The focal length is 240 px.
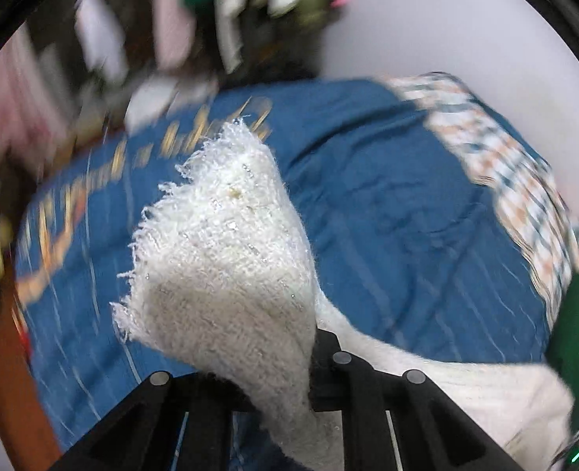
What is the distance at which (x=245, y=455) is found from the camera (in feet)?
0.477

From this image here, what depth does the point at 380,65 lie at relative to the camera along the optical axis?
112.9 cm

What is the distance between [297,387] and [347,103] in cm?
52.9

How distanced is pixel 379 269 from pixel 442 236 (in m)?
0.136

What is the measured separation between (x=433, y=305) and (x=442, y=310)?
0.055ft

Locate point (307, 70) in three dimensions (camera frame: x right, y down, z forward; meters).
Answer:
(0.149, -1.346, 1.641)

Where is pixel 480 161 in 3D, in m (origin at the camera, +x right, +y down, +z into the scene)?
(0.498, -0.201, 0.466)

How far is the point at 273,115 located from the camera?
0.404 m

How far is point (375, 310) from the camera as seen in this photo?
24.0cm

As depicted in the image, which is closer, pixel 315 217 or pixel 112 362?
pixel 112 362

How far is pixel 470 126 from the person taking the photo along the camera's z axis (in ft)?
1.876

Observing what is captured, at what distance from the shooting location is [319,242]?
10.76 inches

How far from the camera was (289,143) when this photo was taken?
358 millimetres

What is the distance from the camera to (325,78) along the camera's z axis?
156.6cm

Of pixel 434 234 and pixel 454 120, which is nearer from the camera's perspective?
pixel 434 234

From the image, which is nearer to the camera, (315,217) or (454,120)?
(315,217)

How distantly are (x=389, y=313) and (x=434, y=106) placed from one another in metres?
0.671
